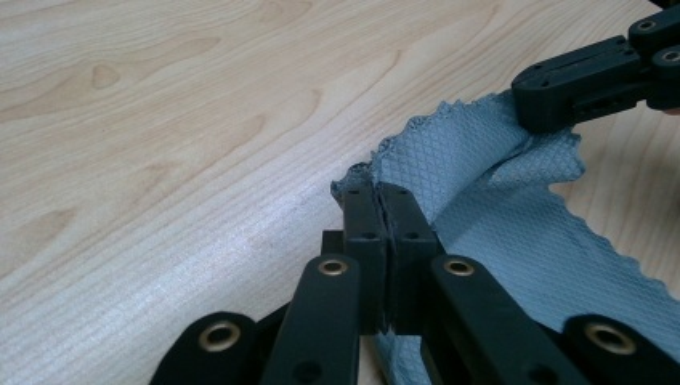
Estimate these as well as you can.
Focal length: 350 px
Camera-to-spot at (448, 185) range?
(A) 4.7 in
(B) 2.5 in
(A) 4.7 in
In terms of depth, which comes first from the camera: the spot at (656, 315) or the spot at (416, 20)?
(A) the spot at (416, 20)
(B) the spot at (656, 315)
(B) the spot at (656, 315)
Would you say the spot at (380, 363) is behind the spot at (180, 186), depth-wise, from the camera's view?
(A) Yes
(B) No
(B) No
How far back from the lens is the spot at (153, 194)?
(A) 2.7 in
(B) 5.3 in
(B) 5.3 in
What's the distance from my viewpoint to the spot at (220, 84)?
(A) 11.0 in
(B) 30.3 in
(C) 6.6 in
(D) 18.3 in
(C) 6.6 in
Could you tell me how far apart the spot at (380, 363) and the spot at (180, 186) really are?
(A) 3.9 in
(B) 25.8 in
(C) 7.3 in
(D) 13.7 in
(A) 3.9 in
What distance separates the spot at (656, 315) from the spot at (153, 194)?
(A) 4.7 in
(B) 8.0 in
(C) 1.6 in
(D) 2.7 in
(B) 8.0 in
